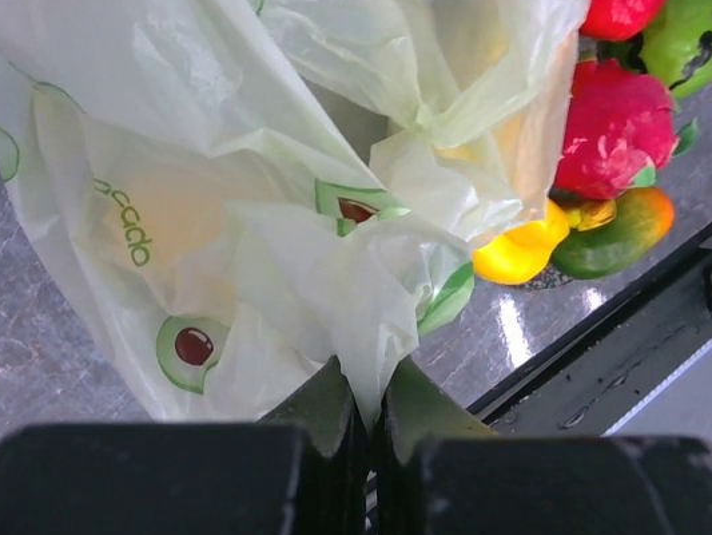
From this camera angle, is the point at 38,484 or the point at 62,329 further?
the point at 62,329

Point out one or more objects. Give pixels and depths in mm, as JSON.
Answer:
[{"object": "bag", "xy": [343, 304], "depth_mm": 112}]

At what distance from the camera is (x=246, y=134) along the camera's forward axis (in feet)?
0.530

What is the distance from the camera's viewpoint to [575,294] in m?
0.488

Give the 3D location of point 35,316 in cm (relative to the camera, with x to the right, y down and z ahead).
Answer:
(-17.4, 2.6, 28.9)

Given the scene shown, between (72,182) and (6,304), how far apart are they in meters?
0.094

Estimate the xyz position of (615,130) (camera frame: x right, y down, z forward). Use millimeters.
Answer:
(165, -87, 324)

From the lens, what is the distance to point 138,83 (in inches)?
6.32

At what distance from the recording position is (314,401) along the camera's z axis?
0.090 m

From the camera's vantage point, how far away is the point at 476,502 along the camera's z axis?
0.101 feet

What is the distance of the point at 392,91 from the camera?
0.841ft

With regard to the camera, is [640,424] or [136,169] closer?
[136,169]

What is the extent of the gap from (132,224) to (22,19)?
0.084 m

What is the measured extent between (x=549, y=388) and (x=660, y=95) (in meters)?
0.288

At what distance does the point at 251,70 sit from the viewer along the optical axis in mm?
153

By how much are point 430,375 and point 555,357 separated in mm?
152

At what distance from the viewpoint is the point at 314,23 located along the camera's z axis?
239mm

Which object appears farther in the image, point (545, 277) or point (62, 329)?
point (545, 277)
